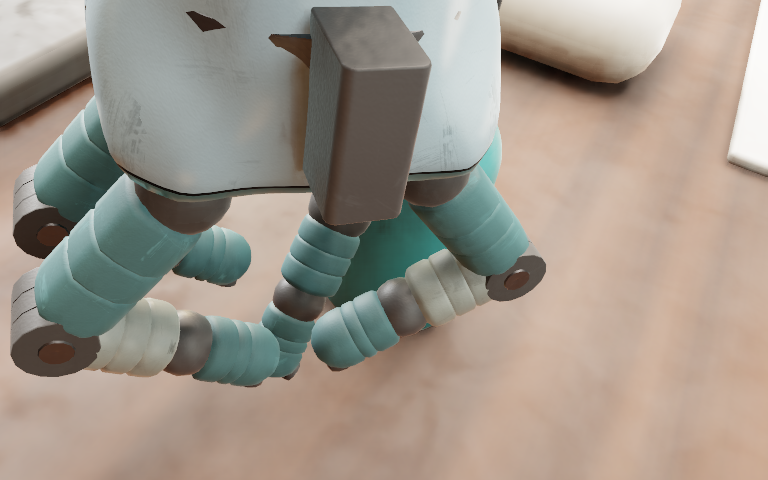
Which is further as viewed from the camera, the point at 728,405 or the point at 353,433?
the point at 728,405

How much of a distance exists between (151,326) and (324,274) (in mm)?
61

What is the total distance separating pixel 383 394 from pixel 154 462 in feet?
0.255

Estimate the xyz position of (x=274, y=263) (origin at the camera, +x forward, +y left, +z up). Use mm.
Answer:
(291, 44, -9)

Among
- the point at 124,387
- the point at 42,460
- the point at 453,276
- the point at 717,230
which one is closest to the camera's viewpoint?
the point at 453,276

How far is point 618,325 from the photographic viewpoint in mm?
295

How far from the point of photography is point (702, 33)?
521 millimetres

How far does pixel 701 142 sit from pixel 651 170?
51mm

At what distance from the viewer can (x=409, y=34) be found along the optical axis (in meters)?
0.115

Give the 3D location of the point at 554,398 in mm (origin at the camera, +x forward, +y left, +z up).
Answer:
(263, -61, -57)

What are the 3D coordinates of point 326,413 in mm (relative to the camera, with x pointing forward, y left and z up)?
(244, 19, -58)

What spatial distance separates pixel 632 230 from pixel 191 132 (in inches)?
10.33

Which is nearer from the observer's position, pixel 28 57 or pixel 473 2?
pixel 473 2

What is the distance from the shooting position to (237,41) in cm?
11.9

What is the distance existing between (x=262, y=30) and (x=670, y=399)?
21.9 cm

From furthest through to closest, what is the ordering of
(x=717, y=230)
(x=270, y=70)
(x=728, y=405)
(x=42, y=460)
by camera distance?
1. (x=717, y=230)
2. (x=728, y=405)
3. (x=42, y=460)
4. (x=270, y=70)

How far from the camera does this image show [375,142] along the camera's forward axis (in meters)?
0.116

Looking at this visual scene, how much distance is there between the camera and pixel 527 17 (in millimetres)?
416

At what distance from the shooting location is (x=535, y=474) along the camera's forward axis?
239mm

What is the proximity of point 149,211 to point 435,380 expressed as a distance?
14.7cm

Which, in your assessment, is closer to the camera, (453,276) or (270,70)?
(270,70)

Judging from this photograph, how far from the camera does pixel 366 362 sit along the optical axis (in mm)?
262

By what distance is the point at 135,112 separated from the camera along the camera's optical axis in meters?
0.128
